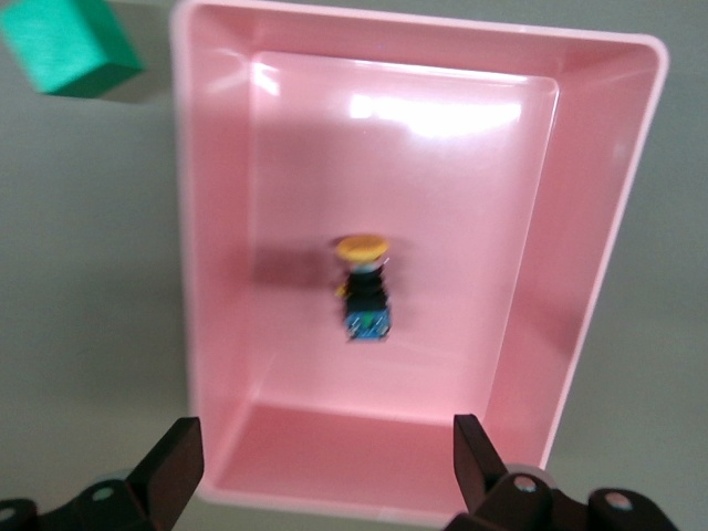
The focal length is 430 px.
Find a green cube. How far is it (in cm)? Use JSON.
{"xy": [70, 44], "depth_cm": 25.8}
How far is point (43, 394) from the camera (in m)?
0.409
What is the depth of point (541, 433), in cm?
29.0
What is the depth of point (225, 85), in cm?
26.3
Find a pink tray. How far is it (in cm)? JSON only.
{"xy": [476, 143], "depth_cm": 31.1}
